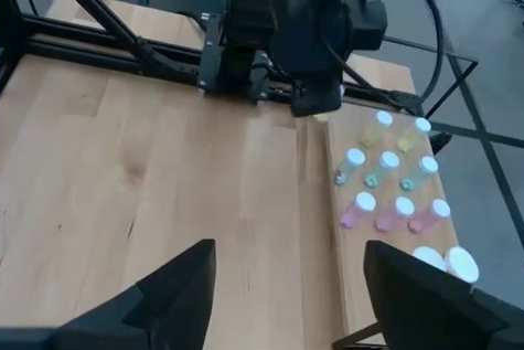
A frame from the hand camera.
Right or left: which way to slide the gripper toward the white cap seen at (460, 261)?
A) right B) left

A

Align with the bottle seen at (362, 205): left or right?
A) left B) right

B

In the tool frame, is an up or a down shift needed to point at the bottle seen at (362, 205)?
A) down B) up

A

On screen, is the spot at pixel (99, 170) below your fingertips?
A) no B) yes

A

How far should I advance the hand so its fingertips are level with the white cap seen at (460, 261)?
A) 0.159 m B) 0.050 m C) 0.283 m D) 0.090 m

C

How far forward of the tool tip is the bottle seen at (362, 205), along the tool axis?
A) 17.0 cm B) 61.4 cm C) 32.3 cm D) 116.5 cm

C

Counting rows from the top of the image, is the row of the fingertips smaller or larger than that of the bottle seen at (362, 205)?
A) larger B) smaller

A

